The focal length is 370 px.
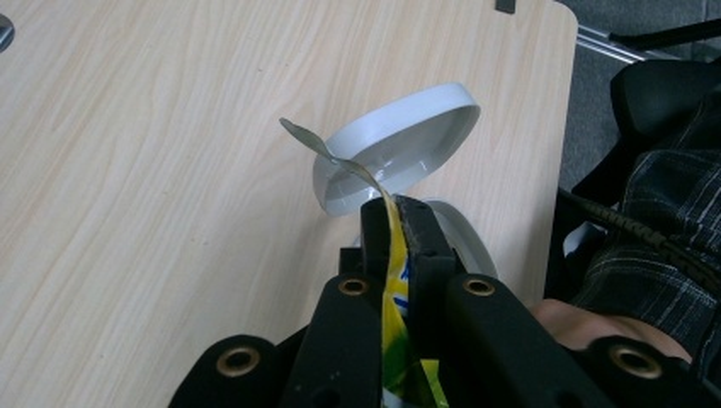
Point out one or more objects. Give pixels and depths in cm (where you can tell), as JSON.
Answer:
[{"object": "counter", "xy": [153, 170], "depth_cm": 29.6}, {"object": "white bowl", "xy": [400, 145]}, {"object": "bag", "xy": [391, 281]}]

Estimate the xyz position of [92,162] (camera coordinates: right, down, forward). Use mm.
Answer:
(-213, -33, 291)

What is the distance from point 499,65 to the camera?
1.202ft

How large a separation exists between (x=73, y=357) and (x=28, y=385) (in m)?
0.029

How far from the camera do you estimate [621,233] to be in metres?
0.291

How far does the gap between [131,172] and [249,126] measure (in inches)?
3.90

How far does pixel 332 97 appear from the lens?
33.3 centimetres

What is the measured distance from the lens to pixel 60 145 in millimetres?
292

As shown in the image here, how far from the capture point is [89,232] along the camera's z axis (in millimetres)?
277

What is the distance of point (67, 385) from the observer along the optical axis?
248 millimetres

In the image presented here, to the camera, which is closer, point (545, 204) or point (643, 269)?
point (643, 269)

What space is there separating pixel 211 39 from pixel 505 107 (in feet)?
0.924

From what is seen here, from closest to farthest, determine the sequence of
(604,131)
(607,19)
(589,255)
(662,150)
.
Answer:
1. (662,150)
2. (589,255)
3. (604,131)
4. (607,19)

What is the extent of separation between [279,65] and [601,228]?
35.8cm

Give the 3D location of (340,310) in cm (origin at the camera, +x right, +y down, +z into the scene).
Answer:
(-0.4, 1.9, 6.6)

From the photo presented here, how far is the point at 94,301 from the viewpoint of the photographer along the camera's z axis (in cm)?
26.4

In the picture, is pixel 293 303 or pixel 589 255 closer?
pixel 293 303

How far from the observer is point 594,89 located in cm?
117.9
